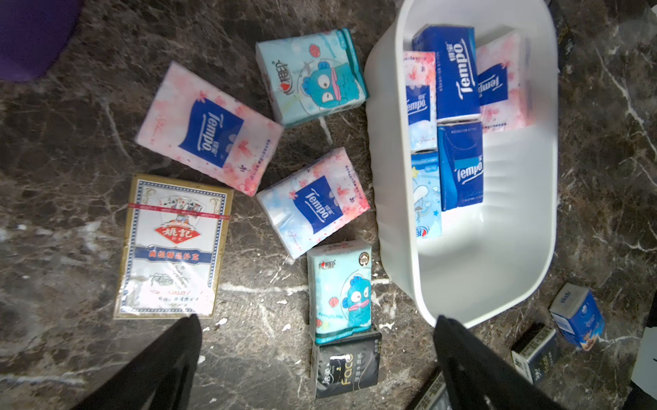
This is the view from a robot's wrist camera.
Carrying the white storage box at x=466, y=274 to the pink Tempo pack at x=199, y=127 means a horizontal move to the left in the frame.
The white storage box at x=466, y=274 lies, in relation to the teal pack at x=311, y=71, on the right side of it in the image.
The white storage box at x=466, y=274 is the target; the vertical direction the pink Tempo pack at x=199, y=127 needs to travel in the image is down.
